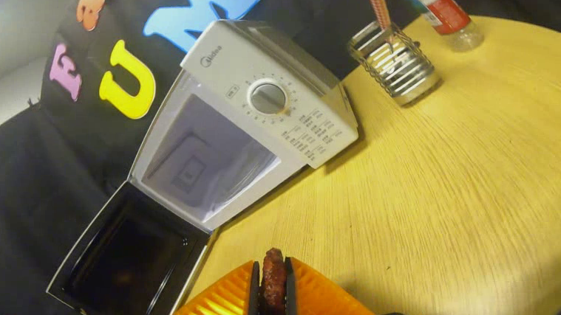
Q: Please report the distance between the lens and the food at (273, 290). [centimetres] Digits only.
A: 10.1
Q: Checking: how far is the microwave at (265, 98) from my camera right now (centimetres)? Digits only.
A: 27.0
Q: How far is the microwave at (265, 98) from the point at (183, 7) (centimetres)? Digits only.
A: 62.4
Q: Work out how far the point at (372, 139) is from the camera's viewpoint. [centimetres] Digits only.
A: 29.2
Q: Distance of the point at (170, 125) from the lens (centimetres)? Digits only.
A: 31.9
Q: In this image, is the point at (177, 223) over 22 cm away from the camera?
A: yes
